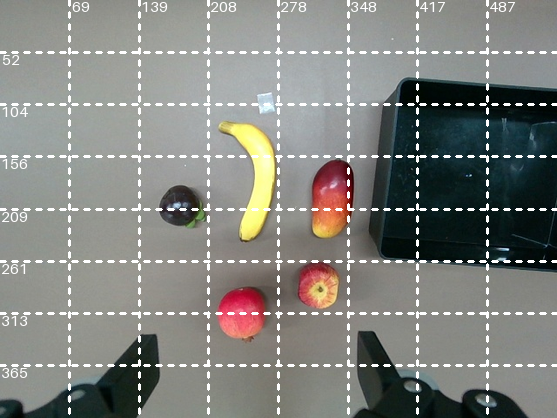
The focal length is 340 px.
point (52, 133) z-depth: 0.540m
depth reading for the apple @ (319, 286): 0.512m
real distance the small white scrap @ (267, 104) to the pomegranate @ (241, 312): 0.325m
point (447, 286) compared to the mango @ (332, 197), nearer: The mango @ (332, 197)
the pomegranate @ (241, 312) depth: 0.517m
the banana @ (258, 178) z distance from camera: 0.512m
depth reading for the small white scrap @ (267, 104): 0.527m
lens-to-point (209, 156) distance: 0.542m
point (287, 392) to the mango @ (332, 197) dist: 0.373m
